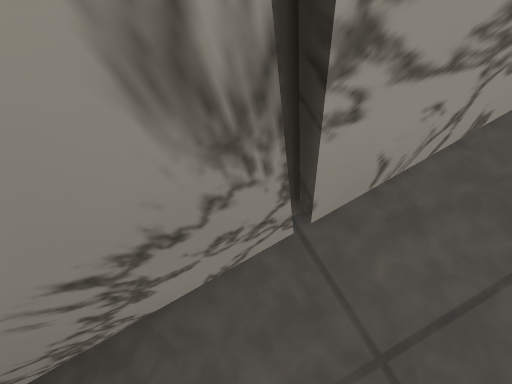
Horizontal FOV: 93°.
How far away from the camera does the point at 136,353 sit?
0.37 m

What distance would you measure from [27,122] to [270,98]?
10.1 centimetres

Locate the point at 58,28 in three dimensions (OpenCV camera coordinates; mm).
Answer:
(-57, -47, 70)

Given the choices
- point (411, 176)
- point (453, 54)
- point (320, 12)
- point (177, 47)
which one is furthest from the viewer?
point (411, 176)

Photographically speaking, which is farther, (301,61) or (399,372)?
(399,372)

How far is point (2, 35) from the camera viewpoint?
6.6 cm

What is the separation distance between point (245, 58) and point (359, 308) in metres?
0.36

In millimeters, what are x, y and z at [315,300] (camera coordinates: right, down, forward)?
(89, 162, 363)

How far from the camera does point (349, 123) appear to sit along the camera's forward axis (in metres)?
0.19

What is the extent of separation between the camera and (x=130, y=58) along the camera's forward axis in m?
0.08

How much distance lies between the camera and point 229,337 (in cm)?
36.0

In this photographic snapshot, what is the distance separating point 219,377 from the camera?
1.117 ft

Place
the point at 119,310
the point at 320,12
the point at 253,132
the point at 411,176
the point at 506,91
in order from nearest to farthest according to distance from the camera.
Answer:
1. the point at 320,12
2. the point at 253,132
3. the point at 119,310
4. the point at 506,91
5. the point at 411,176

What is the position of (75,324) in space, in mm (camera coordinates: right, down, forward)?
(-184, 135, 248)

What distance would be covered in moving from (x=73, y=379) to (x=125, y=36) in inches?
19.78

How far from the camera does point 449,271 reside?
0.35 m

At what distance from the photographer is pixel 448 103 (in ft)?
0.81

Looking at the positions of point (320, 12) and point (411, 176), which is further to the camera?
point (411, 176)

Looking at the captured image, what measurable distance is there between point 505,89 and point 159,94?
15.98 inches

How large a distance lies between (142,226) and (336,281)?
1.003 ft

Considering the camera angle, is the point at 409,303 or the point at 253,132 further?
the point at 409,303

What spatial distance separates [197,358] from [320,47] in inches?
16.11

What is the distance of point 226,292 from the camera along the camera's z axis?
1.274 feet
